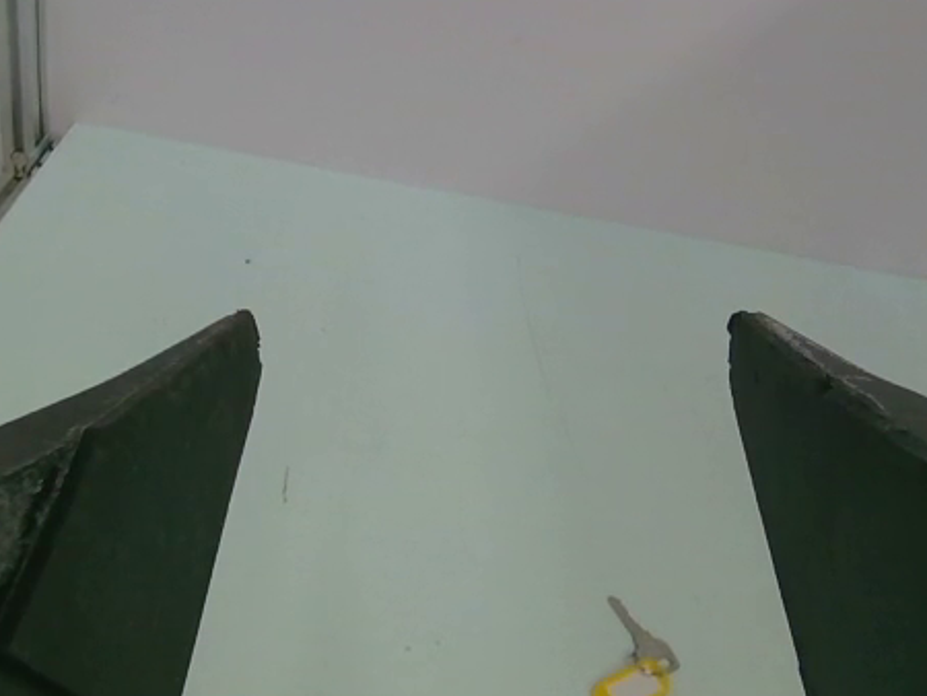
Question: If this photo were flipped top to bottom, which half would the tiny yellow key seen at 631,690 appear in, left or right? Answer in JSON.
Answer: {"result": "right"}

Question: After a vertical flip of this frame, where would the tiny yellow key seen at 631,690 appear: left or right? Answer in JSON.
Answer: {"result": "right"}

